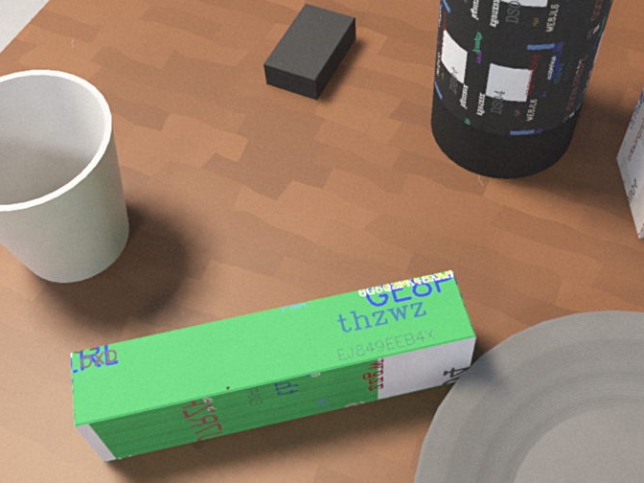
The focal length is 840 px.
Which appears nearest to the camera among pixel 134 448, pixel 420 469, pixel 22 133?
pixel 420 469

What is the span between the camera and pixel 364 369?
1.298 ft

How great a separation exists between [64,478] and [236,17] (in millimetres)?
332

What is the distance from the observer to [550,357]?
1.382 ft

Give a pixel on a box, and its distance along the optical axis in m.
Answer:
[270, 366], 0.389 m

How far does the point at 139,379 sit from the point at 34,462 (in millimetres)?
83

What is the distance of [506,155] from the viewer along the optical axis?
48.5cm

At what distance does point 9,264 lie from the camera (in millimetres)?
490

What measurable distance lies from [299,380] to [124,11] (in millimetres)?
338

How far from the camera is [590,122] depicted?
1.716 ft

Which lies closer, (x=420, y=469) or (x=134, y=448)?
(x=420, y=469)

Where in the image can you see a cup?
(32,160)

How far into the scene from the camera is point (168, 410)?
1.269 feet

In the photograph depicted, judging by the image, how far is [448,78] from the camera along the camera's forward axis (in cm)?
46.4

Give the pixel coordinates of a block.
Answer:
(310,51)

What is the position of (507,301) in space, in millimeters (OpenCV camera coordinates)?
(101, 33, 458)

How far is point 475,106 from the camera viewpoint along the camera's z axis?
461 mm

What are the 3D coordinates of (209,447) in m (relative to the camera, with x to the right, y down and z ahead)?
(-0.056, 0.103, 0.423)
